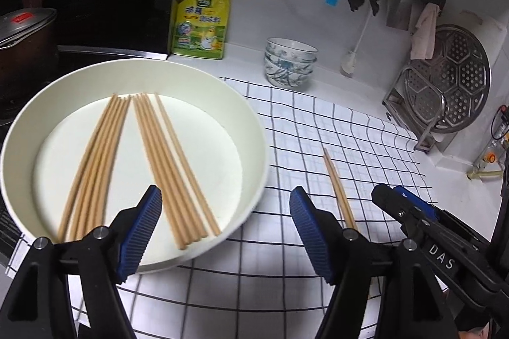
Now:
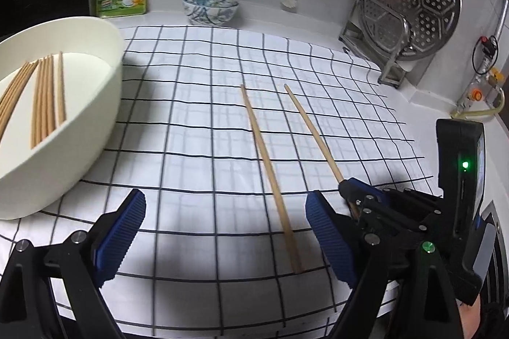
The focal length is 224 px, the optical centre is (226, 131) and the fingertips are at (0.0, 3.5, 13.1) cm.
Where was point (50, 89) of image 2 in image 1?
[161, 136]
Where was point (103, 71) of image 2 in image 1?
[214, 128]
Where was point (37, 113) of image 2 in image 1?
[155, 160]
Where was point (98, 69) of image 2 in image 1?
[206, 124]
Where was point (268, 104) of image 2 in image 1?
[343, 173]
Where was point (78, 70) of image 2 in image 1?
[184, 121]
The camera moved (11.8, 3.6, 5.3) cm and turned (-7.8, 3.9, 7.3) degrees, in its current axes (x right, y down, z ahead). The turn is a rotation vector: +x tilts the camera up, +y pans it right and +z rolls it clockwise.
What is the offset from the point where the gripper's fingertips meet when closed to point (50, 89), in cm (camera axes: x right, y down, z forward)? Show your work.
In image 1: (161, 136)
Lens distortion: too large to triangulate
Depth by eye ≈ 20.7 cm
Right of the camera ≈ -21.4 cm
Down from the camera ≈ -5.1 cm
From the fingertips = (right, down, depth) − fingertips = (-21.4, -5.1, 20.7) − (0.0, 3.5, 13.1) = (-21.4, -8.6, 7.6) cm
Is that point where the fingertips would close? no
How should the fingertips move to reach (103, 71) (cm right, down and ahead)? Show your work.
In image 1: (214, 128)
Lens distortion: too large to triangulate
Depth by eye ≈ 24.8 cm
Right of the camera ≈ -15.7 cm
Down from the camera ≈ -7.7 cm
From the fingertips = (right, down, depth) − fingertips = (-15.7, -7.7, 24.8) − (0.0, 3.5, 13.1) = (-15.7, -11.2, 11.7) cm
Is that point where the fingertips would close? no
